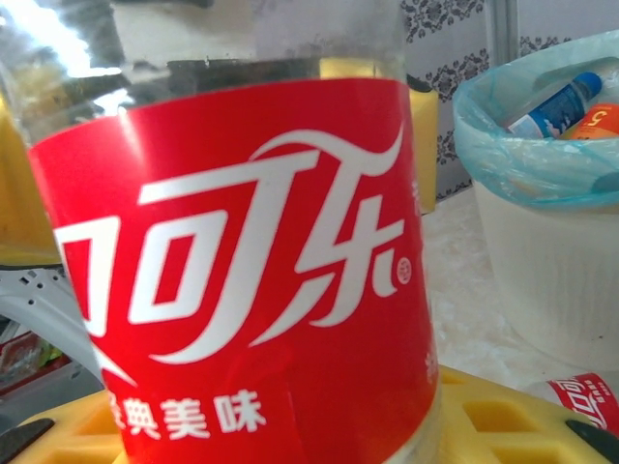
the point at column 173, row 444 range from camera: 5.0 cm
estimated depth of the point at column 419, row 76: 72.4 cm
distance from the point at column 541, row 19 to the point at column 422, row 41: 19.5 cm
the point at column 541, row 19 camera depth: 64.1 cm
